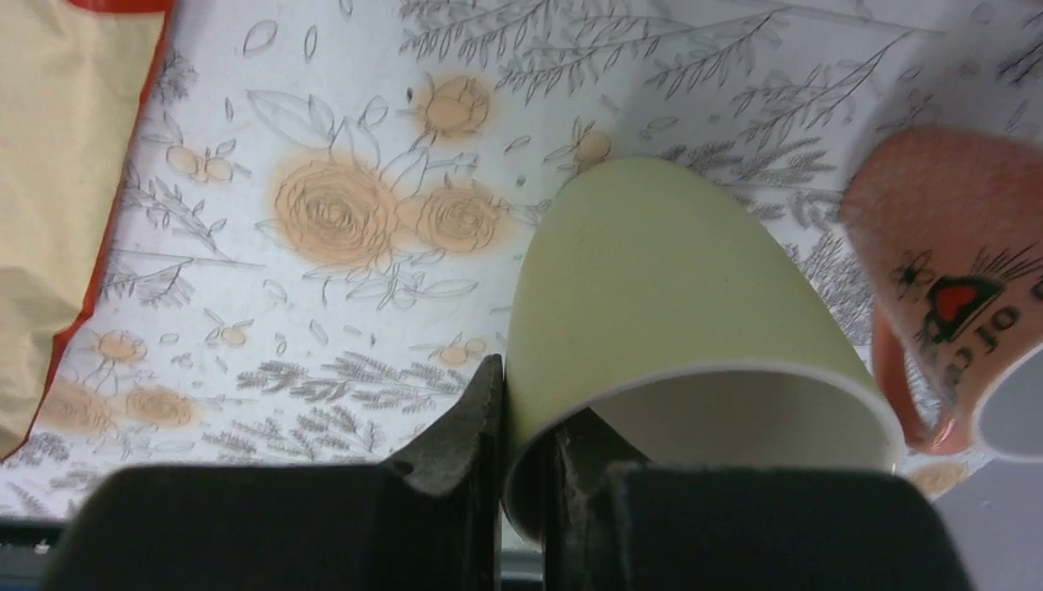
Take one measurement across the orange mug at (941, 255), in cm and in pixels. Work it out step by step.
Actual span ≈ 10.1 cm
Edge pixels: (941, 128), (941, 453)
Span in pixels = 453 - 128 = 325 px
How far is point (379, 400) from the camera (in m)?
0.244
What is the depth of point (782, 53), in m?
0.153
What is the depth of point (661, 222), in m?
0.123
